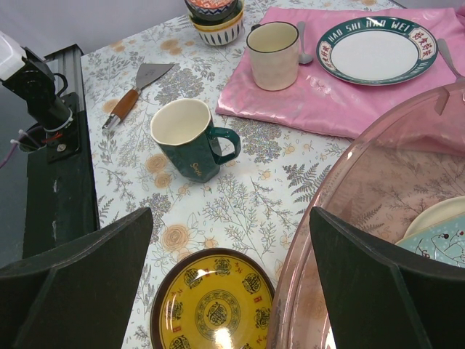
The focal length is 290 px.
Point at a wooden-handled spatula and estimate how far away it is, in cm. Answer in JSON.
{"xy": [149, 73], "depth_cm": 64.0}
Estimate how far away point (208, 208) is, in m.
0.423
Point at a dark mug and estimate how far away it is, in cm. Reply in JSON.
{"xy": [183, 130], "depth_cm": 39.5}
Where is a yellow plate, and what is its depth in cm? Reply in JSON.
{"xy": [213, 301], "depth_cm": 34.1}
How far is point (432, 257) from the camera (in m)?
0.295
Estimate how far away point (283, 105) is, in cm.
48.5
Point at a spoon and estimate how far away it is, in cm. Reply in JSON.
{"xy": [306, 58], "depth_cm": 54.3}
